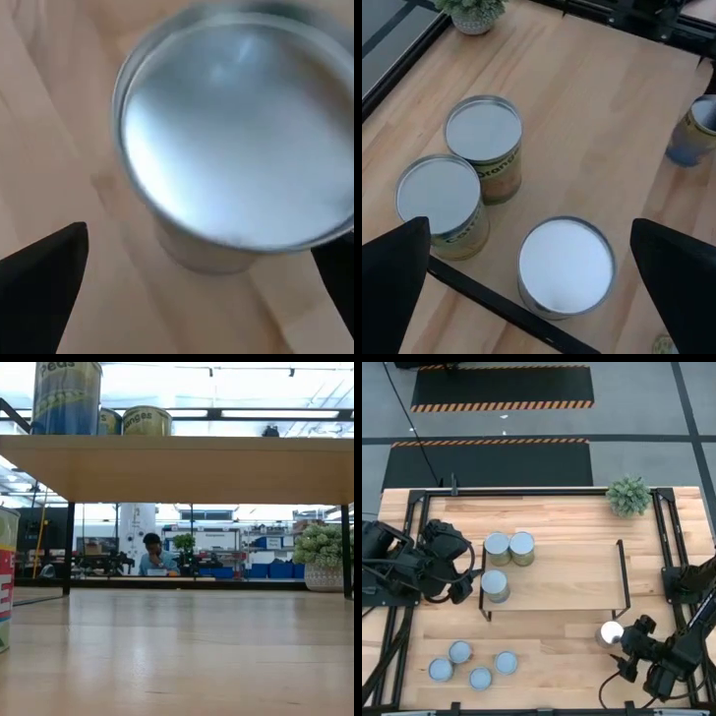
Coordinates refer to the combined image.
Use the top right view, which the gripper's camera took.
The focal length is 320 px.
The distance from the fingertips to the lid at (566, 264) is 0.123 meters.
